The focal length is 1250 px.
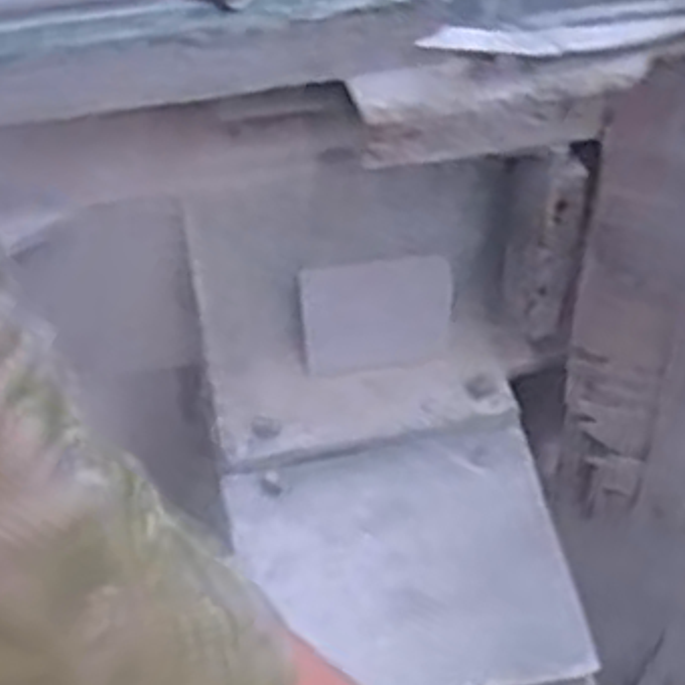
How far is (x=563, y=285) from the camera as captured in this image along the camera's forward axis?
105.2 cm

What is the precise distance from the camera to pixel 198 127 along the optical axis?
1.020 metres

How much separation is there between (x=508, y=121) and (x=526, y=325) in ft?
0.801

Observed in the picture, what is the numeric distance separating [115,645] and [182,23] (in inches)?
28.32

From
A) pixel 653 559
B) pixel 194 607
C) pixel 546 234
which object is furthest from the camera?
pixel 653 559

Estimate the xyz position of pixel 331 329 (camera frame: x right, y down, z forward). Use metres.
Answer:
(-0.010, -0.012, 1.109)

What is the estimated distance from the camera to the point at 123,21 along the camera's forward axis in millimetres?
898

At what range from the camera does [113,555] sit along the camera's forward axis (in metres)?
0.247

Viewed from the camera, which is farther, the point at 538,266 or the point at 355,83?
the point at 538,266

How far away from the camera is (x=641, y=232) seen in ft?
3.180

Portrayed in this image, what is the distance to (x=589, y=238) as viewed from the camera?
99.8 centimetres

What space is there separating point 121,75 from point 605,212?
0.387 meters

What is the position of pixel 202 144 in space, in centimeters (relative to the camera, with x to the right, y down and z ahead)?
(-11.5, -16.4, 102.9)

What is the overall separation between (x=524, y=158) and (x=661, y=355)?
0.648 ft

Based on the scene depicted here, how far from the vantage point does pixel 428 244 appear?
3.507 ft

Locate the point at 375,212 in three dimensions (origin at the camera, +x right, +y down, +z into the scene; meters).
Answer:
(0.028, -0.110, 1.056)

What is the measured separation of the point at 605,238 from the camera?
0.988m

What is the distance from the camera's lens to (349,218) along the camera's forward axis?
106.2cm

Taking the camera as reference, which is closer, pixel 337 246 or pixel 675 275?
pixel 675 275

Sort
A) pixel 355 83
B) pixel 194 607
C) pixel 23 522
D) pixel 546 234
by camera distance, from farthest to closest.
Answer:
pixel 546 234 > pixel 355 83 > pixel 194 607 > pixel 23 522

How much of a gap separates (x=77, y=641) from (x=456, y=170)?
819 millimetres

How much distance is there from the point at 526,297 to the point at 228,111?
307 millimetres

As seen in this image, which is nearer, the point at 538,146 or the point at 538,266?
the point at 538,146
